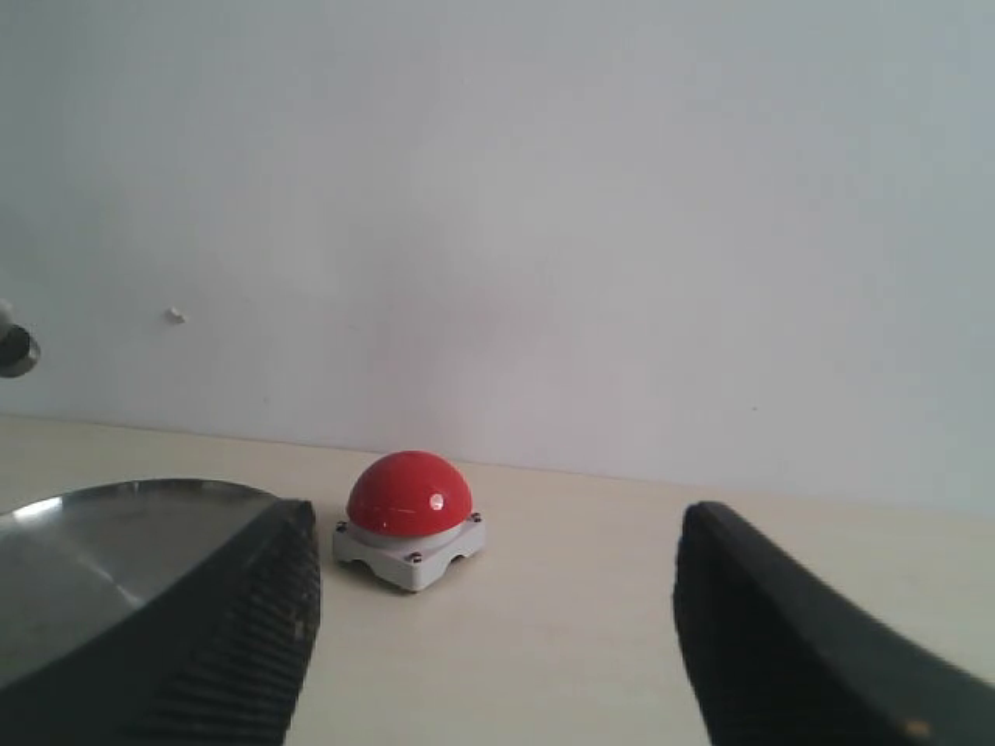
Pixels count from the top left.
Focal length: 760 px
Q1. Grasp planning: width of the red button at (x=412, y=493)?
A1. roughly 85 millimetres

Q2. Quick one: depth of the red button at (x=412, y=493)?
A2. roughly 527 millimetres

